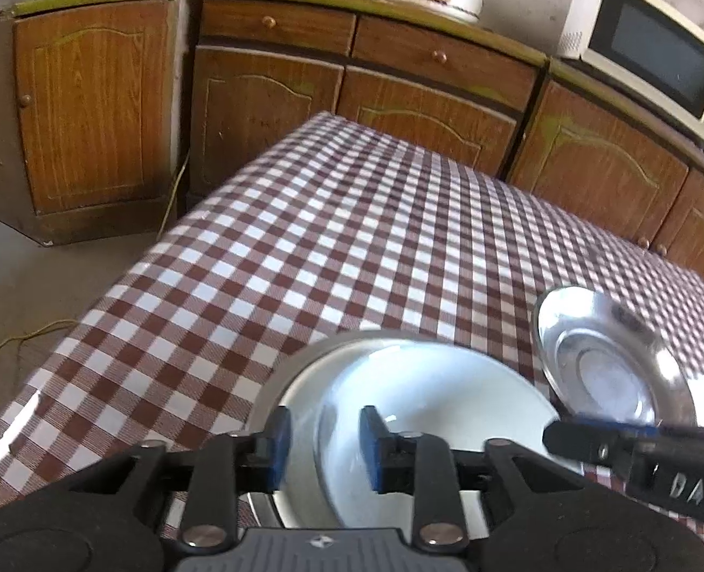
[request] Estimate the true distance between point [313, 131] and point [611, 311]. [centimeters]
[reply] 47.3 cm
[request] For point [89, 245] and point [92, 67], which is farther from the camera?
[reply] Point [89, 245]
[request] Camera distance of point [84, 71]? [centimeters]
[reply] 66.3 cm
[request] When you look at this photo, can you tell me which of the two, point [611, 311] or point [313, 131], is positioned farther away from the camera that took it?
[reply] Point [313, 131]
